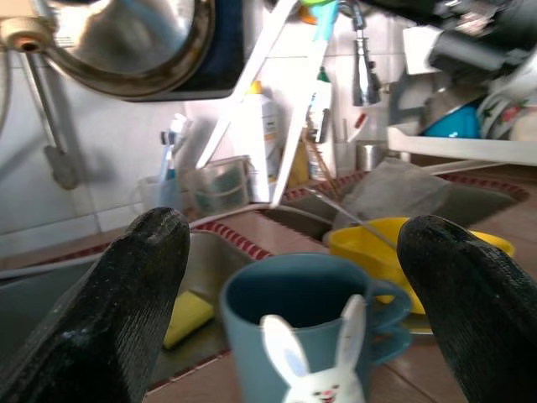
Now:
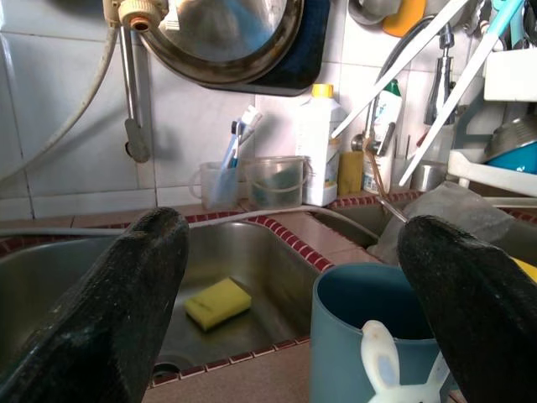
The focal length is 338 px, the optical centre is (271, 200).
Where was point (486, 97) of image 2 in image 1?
[410, 72]
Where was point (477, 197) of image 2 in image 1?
[415, 168]
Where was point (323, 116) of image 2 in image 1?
[255, 112]
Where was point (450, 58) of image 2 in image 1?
[366, 39]
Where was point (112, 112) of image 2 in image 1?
[29, 142]
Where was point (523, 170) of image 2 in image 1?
[455, 135]
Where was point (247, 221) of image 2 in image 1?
[196, 230]
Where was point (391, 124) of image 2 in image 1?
[325, 111]
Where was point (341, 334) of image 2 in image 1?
[247, 334]
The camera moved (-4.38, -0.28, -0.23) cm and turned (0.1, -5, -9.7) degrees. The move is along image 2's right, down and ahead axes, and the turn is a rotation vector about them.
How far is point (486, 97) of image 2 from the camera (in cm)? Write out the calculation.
In image 1: (410, 72)
Lens distortion: small
With the camera's turn undone = (410, 72) rotated by (-0.1, 5, 9.7) degrees = (466, 96)
Parallax in x = 466 - 486 = -20 px
Pixels from centre = 466 - 271 = 195 px
Depth = (focal length * move right - pixels from centre * move ahead) / parallax = (338 * (-4.38) - 195 * (-0.23)) / (-20) = (-1480.44 - (-44.85)) / (-20) = -1435.59 / (-20) = 71.8 cm
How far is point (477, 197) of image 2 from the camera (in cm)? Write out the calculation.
In image 1: (415, 168)
Lens distortion: small
With the camera's turn undone = (415, 168) rotated by (-0.1, 5, 9.7) degrees = (455, 196)
Parallax in x = 455 - 477 = -22 px
Pixels from centre = 455 - 271 = 184 px
Depth = (focal length * move right - pixels from centre * move ahead) / parallax = (338 * (-4.38) - 184 * (-0.23)) / (-22) = (-1480.44 - (-42.32)) / (-22) = -1438.12 / (-22) = 65.4 cm
